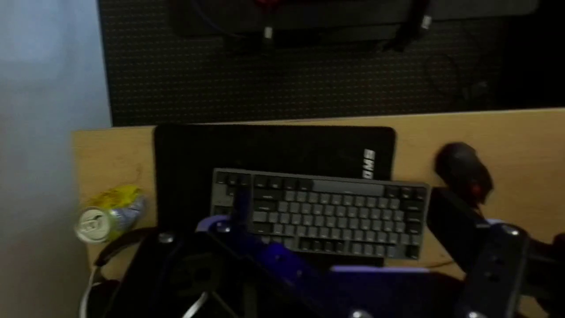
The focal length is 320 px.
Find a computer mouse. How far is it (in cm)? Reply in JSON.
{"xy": [464, 169], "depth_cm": 52.5}
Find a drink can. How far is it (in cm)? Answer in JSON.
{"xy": [111, 214], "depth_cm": 46.5}
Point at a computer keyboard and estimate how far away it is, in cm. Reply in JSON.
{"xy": [353, 220], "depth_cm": 53.9}
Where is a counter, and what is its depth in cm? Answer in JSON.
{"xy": [520, 137], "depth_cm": 54.6}
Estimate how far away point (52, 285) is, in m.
1.00
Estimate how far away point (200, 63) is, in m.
1.34
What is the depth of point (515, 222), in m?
0.57
